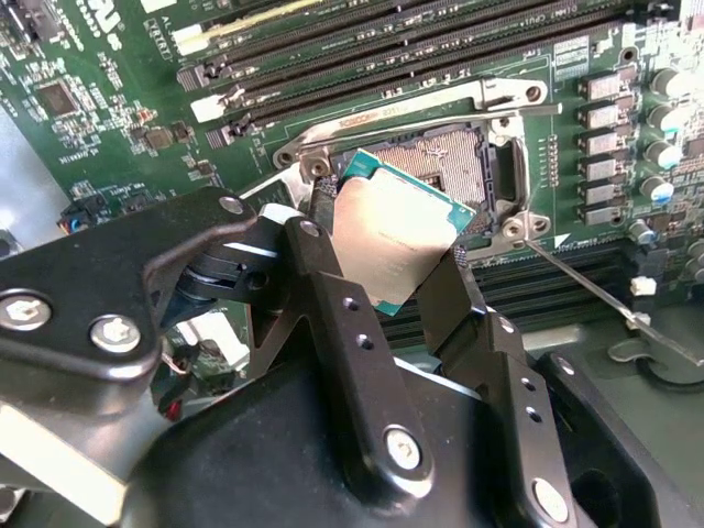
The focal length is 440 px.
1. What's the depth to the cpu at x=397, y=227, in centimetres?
14.6 centimetres
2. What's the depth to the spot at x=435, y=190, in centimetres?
14.2 centimetres
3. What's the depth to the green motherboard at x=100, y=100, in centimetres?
16.0 centimetres
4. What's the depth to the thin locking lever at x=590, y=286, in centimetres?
15.7 centimetres
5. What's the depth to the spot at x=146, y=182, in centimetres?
17.8 centimetres
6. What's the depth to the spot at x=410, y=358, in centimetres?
23.1 centimetres
